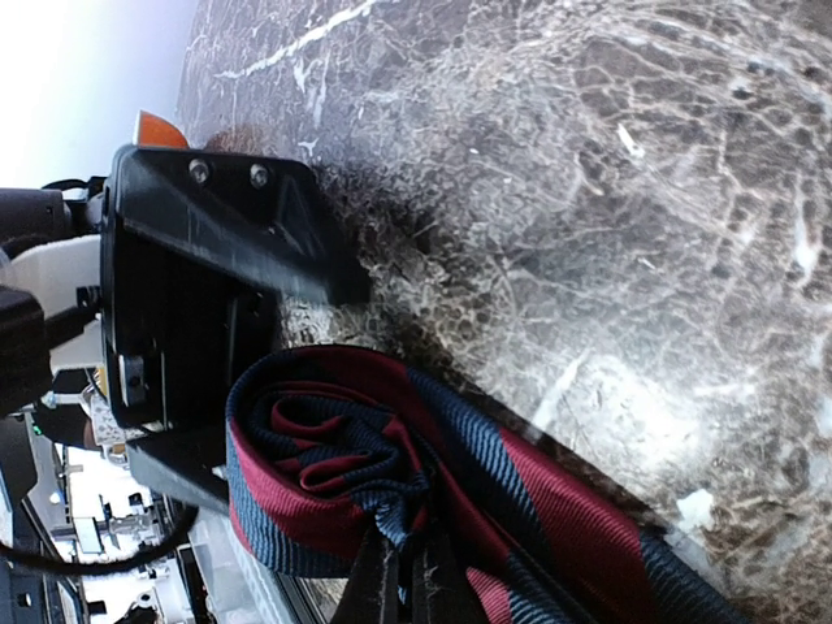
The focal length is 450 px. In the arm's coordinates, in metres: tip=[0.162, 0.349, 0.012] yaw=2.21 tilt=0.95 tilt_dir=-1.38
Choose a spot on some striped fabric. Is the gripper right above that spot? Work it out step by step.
Striped fabric: pixel (347, 441)
Going straight down, the gripper lands at: (405, 538)
Error right in the image: about -0.011 m
Error up in the image: about 0.023 m
Image right, in the arm's axes = (cos(yaw), sin(yaw)) = (cos(2.21), sin(2.21)) = (-0.597, 0.803)
Image up, in the arm's axes = (-sin(yaw), cos(yaw)) = (-0.803, -0.597)
Move = error right * image right + error up * image up = -0.011 * (-0.597, 0.803) + 0.023 * (-0.803, -0.597) = (-0.012, -0.023) m
Target = tip + move = (0.162, 0.349) + (-0.012, -0.023) = (0.150, 0.326) m
Length of the move = sqrt((-0.012)^2 + (-0.023)^2) = 0.026 m
Lined up (within 0.02 m)? 0.026 >= 0.02, so no
